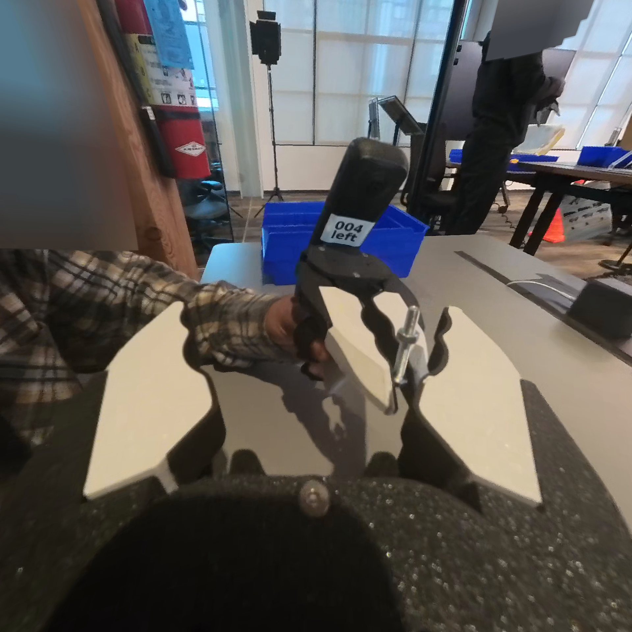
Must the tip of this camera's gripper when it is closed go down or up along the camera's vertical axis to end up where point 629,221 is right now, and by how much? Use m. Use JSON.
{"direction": "up", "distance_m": 0.828}

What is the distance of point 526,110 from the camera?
4.862ft

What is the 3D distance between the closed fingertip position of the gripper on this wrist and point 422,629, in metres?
0.120

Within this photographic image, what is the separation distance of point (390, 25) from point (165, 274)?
5693mm

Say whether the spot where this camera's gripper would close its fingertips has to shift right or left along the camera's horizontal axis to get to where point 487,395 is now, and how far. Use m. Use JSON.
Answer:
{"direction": "right", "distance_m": 0.049}

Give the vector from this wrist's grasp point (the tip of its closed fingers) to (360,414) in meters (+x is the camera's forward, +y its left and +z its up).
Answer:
(0.131, -0.047, -0.111)

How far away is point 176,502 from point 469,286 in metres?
0.568

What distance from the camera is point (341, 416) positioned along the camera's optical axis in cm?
27.1

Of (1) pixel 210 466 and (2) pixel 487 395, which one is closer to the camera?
(2) pixel 487 395

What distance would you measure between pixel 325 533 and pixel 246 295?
0.899ft

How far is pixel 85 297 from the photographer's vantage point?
29.6 cm

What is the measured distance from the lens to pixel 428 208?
2372mm

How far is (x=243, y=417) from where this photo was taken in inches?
10.58

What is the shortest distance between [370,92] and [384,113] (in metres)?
0.589

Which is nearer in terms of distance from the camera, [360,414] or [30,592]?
[30,592]

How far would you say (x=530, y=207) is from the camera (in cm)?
215.3

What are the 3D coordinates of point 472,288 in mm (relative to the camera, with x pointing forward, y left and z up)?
(502, -297, 51)

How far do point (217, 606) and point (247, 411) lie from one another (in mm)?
250

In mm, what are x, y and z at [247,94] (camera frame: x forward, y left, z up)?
(3795, 987, 3168)

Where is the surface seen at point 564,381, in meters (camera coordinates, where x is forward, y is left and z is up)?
(0.318, -0.297, -0.078)

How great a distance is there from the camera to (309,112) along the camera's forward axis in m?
4.359

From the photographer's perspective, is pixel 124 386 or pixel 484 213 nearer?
pixel 124 386

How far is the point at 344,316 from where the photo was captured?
168 mm

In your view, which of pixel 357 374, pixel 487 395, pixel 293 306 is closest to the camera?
pixel 487 395

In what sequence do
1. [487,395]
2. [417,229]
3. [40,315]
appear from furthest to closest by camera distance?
1. [417,229]
2. [40,315]
3. [487,395]

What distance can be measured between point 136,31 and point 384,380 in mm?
730

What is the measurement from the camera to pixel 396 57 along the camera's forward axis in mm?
4133
